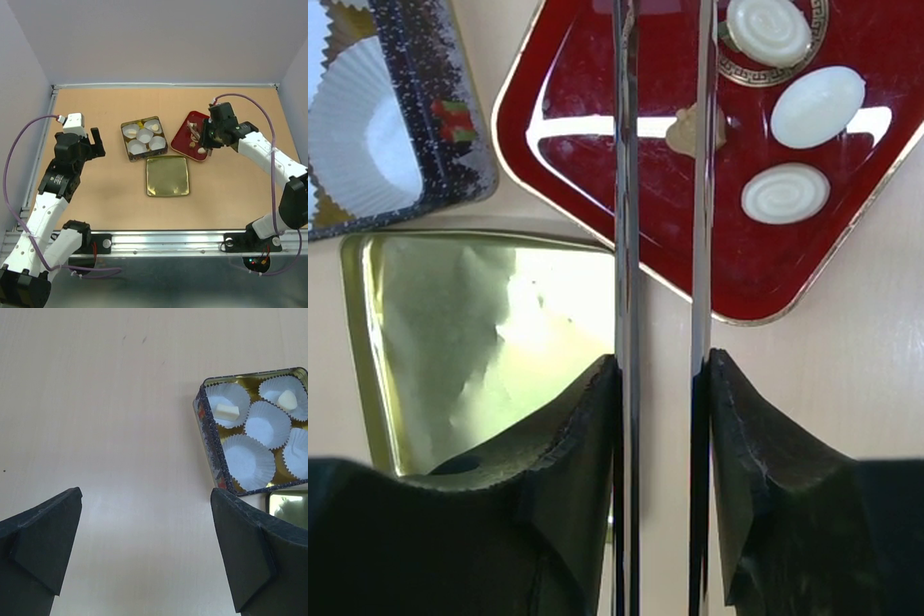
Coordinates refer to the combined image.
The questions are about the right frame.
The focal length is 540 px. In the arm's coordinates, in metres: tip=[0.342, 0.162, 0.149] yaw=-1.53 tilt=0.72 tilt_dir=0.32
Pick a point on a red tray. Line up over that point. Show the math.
Red tray: at (897, 49)
Going straight down, the gripper lands at: (726, 293)
Gap right in the picture: about 0.070 m
Gap up in the picture: about 0.104 m
Picture right, in the arm's axes = (cos(yaw), sin(yaw)) = (cos(-1.53), sin(-1.53)) = (0.041, -0.999)
Picture up, in the arm's axes = (-sin(yaw), cos(yaw)) = (0.999, 0.041)
Move = gap right * picture right + gap up * picture up = 0.070 * (0.041, -0.999) + 0.104 * (0.999, 0.041) = (0.107, -0.066) m
Target = tip + move = (0.342, 0.162) + (0.107, -0.066) = (0.449, 0.096) m
Length of the move = sqrt(0.107^2 + (-0.066)^2) = 0.126 m
Lined up to begin with (within 0.02 m)? 0.126 >= 0.02, so no
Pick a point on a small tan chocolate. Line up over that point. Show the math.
Small tan chocolate: at (684, 130)
Going straight down, the gripper lands at: (726, 293)
Gap right in the picture: about -0.018 m
Gap up in the picture: about 0.074 m
Picture right, in the arm's axes = (cos(yaw), sin(yaw)) = (cos(-1.53), sin(-1.53)) = (0.041, -0.999)
Picture up, in the arm's axes = (-sin(yaw), cos(yaw)) = (0.999, 0.041)
Move = gap right * picture right + gap up * picture up = -0.018 * (0.041, -0.999) + 0.074 * (0.999, 0.041) = (0.073, 0.021) m
Target = tip + move = (0.342, 0.162) + (0.073, 0.021) = (0.415, 0.183) m
Length of the move = sqrt(0.073^2 + 0.021^2) = 0.076 m
Lined up to begin with (within 0.02 m)? 0.076 >= 0.02, so no
